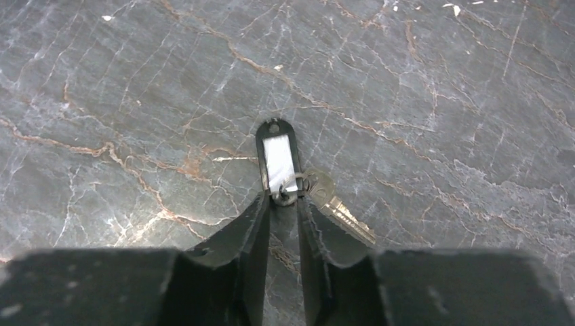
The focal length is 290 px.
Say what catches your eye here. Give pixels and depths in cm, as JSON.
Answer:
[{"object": "black tag", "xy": [279, 159], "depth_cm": 15.7}]

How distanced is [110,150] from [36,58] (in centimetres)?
7.0

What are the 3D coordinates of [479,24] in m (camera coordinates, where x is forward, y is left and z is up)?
(0.192, -0.128, 0.093)

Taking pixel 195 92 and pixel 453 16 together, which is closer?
pixel 195 92

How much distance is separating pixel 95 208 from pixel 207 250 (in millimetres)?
107

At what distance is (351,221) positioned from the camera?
158 mm

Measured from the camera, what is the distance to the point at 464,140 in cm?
17.4

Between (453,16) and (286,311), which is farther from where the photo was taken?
(453,16)

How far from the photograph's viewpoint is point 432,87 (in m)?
0.18

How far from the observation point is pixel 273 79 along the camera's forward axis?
0.565 feet

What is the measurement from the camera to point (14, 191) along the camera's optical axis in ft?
0.49

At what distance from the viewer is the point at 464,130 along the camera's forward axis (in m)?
0.17

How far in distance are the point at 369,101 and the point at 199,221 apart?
118 millimetres

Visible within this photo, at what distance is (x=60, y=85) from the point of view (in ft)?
0.53

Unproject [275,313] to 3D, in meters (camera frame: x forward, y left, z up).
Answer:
(0.145, 0.005, -0.074)

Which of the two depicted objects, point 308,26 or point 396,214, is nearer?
point 396,214

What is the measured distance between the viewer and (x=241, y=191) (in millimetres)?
157

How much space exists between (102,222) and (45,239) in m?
0.03
